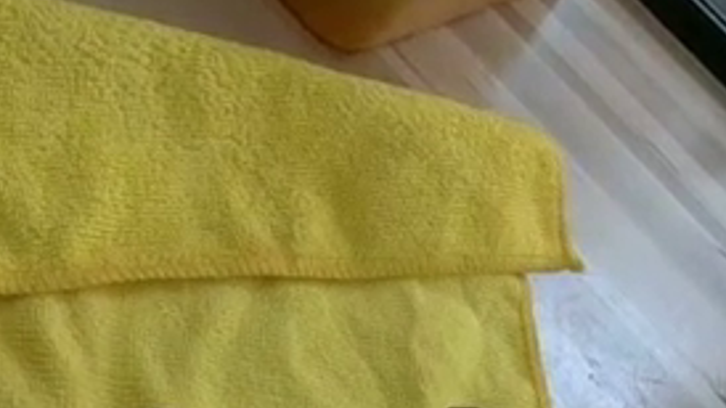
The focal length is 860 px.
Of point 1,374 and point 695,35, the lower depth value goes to point 1,374.
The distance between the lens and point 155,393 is 8in.
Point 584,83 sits 17in from the camera.
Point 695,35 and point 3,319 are 18in apart.
